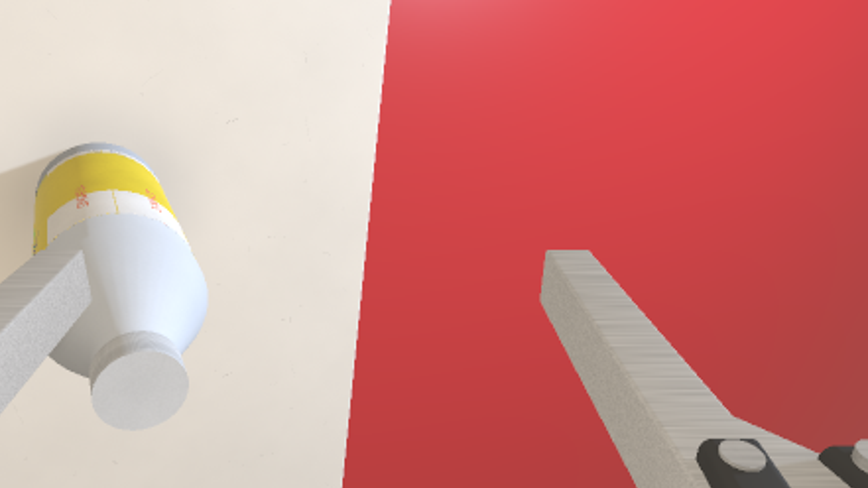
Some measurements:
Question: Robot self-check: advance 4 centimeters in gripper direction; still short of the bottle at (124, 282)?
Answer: Yep

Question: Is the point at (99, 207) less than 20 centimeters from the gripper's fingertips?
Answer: Yep

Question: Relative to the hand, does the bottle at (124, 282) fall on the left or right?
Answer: Left

